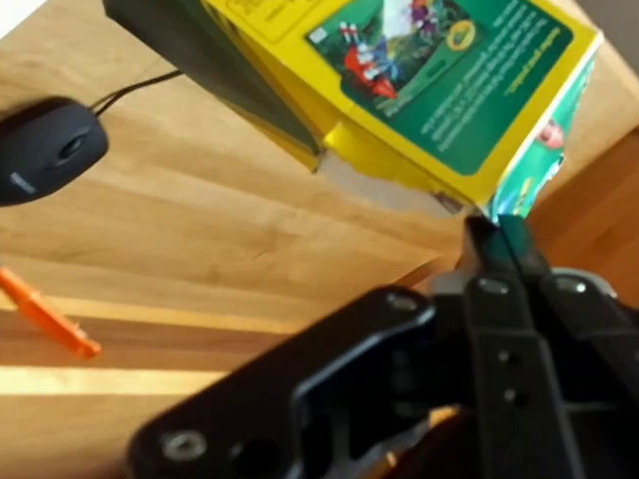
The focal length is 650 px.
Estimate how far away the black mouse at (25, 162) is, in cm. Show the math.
Physical span ≈ 5.5 cm
Opposite edges: (3, 118), (42, 196)
Span in the image = sqrt((42 - 3)^2 + (196 - 118)^2) = 87 px
Depth = focal length * physical span / span in the image = 650 * 5.5 / 87 = 41.1 cm
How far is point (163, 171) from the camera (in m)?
0.514
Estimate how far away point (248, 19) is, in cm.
15.1
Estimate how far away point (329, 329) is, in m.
0.112
